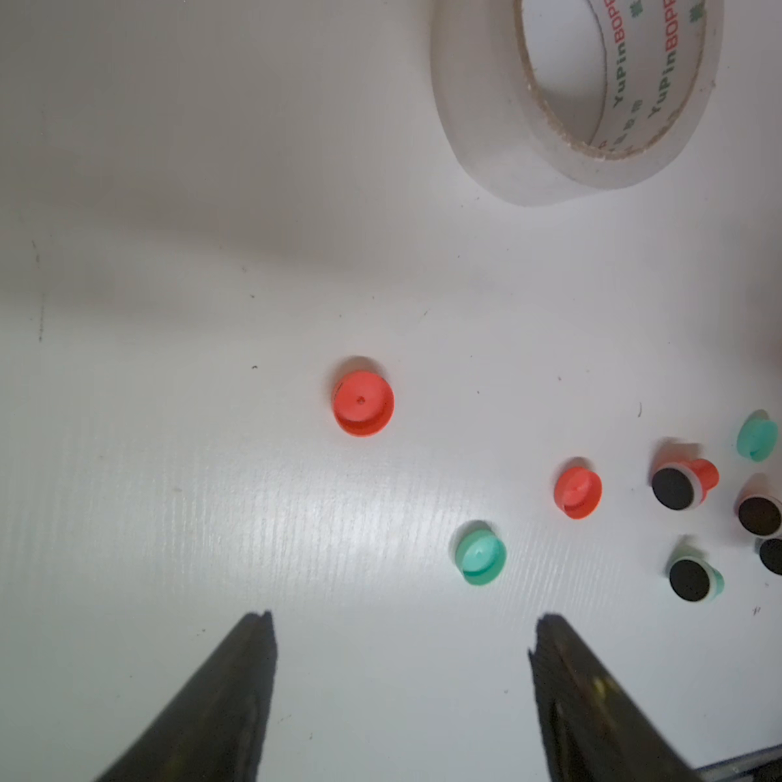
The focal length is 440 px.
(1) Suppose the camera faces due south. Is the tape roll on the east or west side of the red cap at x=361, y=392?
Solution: west
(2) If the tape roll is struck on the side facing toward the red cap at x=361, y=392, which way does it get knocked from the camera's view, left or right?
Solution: right
